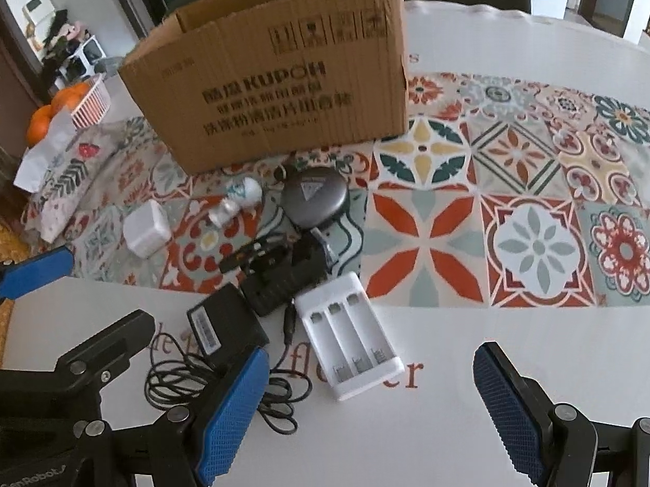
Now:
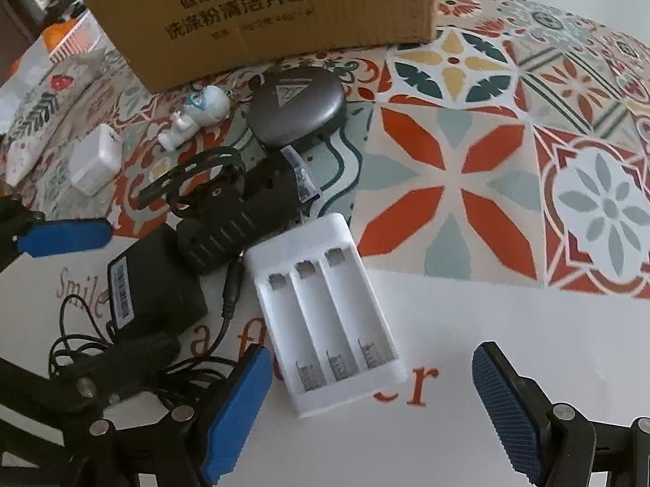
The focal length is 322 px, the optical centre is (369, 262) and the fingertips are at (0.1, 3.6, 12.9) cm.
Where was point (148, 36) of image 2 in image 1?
[189, 131]
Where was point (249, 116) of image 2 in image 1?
[281, 204]
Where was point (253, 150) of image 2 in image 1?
[286, 228]
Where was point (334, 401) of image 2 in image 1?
[358, 388]
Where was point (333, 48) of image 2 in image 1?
[333, 143]
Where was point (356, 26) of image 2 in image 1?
[350, 128]
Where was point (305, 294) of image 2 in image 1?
[335, 324]
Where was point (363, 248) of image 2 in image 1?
[369, 293]
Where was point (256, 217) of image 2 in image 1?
[299, 277]
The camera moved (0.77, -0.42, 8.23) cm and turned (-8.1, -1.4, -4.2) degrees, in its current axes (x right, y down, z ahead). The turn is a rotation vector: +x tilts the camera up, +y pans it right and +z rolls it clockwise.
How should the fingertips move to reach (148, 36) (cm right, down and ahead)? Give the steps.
Match in image 1: (189, 131)
Lens distortion: too large to triangulate
Depth by eye ≈ 14.1 cm
Right of the camera ≈ -15.5 cm
Down from the camera ≈ -15.9 cm
Offset = (right, down, depth) − fingertips = (-15.5, -15.9, 14.1) − (0.1, 3.6, 12.9) = (-15.6, -19.5, 1.2) cm
Between the fingers? no
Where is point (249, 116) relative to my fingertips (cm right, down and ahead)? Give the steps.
Match in image 1: (281, 204)
Lens distortion: too large to triangulate
Depth by eye ≈ 14.9 cm
Right of the camera ≈ -6.4 cm
Down from the camera ≈ -7.7 cm
Offset = (right, down, depth) − fingertips = (-6.4, -7.7, 14.9) − (0.1, 3.6, 12.9) = (-6.5, -11.3, 2.0) cm
Between the fingers? no
